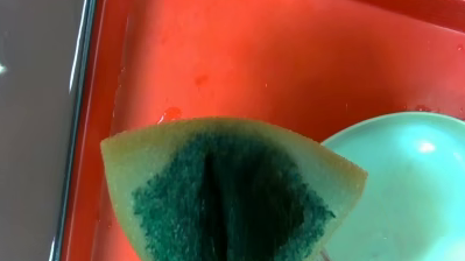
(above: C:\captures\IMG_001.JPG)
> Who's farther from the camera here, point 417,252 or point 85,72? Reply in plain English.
Of point 417,252 and point 85,72, the more distant from the viewpoint is point 417,252.
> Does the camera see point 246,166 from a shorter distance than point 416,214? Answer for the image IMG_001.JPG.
Yep
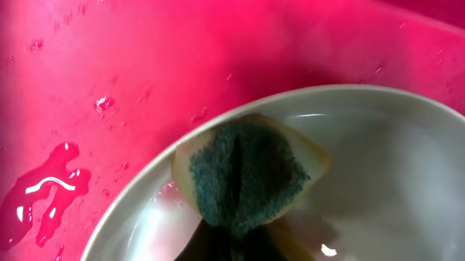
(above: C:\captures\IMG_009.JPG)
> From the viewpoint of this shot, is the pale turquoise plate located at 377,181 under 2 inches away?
Nope
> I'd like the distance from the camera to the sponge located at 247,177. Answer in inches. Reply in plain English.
The camera's distance to the sponge located at 247,177 comes out to 3 inches.
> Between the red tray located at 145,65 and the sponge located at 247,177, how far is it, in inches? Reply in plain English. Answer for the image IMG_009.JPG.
distance from the sponge located at 247,177 to the red tray located at 145,65 is roughly 2 inches
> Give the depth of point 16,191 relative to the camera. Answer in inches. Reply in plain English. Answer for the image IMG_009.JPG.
The photo places point 16,191 at a depth of 3 inches.
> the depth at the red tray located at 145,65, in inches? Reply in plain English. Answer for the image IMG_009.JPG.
The red tray located at 145,65 lies at roughly 3 inches from the camera.
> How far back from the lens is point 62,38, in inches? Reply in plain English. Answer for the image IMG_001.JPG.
The camera depth at point 62,38 is 7 inches.
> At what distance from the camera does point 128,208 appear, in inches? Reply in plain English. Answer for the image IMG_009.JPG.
From where the picture was taken, point 128,208 is about 4 inches away.
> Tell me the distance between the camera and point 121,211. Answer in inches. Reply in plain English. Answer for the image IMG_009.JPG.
The distance between the lens and point 121,211 is 4 inches.
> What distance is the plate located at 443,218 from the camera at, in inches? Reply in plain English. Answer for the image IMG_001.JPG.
The plate located at 443,218 has a depth from the camera of 9 inches.
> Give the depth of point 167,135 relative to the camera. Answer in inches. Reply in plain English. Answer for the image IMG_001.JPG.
Point 167,135 lies at roughly 3 inches from the camera.
